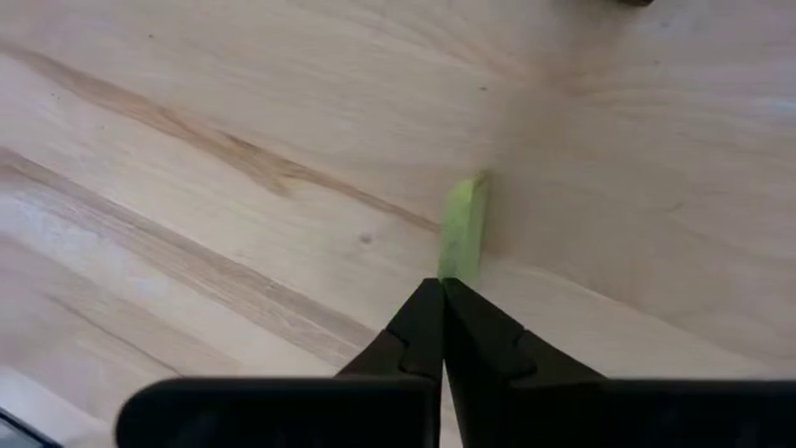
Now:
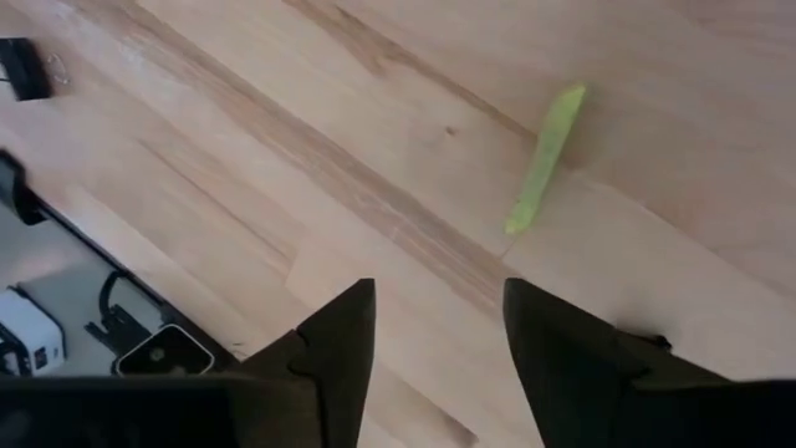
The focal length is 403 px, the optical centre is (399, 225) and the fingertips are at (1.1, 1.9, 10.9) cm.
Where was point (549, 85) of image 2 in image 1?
[455, 179]
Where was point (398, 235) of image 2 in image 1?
[338, 358]
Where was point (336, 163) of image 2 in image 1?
[257, 290]
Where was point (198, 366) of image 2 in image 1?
out of view
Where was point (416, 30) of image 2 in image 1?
[307, 145]
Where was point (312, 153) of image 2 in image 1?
[231, 284]
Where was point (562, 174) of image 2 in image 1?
[489, 264]
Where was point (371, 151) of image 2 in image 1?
[290, 272]
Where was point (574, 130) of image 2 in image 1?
[489, 216]
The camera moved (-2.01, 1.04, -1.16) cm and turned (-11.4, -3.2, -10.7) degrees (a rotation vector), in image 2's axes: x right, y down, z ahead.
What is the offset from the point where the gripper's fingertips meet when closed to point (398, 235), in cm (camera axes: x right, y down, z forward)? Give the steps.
Match in image 1: (338, 358)
Lens distortion: small
Corrected for the turn = (338, 358) rotated by (11.4, 3.2, 10.7) degrees = (348, 263)
Shift in x = 348 - 398 = -50 px
Pixels from centre = 348 - 399 = -51 px
Depth = (focal length * move right - pixels from centre * move ahead) / shift = (403 * (-2.01) - (-51) * (-1.16)) / (-50) = (-810.03 - 59.16) / (-50) = -869.19 / (-50) = 17.4 cm
Right of the camera = (x - centre x) * depth / focal length = (398 - 399) * 17.4 / 403 = 0.0 cm
Down from the camera = (y - centre y) * depth / focal length = (235 - 225) * 17.4 / 403 = 0.4 cm
Offset = (right, down, depth) - fingertips = (0.0, 0.4, 17.4) - (1.1, 1.9, 10.9) = (-1.1, -1.5, 6.5) cm
Between the fingers? no
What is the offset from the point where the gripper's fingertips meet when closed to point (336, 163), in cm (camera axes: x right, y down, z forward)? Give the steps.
Match in image 1: (257, 290)
Lens distortion: small
Corrected for the turn = (257, 290) rotated by (11.4, 3.2, 10.7) degrees = (281, 185)
Shift in x = 281 - 336 = -55 px
Pixels from centre = 281 - 399 = -118 px
Depth = (focal length * move right - pixels from centre * move ahead) / shift = (403 * (-2.01) - (-118) * (-1.16)) / (-55) = (-810.03 - 136.88) / (-55) = -946.91 / (-55) = 17.2 cm
Right of the camera = (x - centre x) * depth / focal length = (336 - 399) * 17.2 / 403 = -2.7 cm
Down from the camera = (y - centre y) * depth / focal length = (163 - 225) * 17.2 / 403 = -2.6 cm
Offset = (right, down, depth) - fingertips = (-2.7, -2.6, 17.2) - (1.1, 1.9, 10.9) = (-3.8, -4.5, 6.3) cm
Between the fingers? no
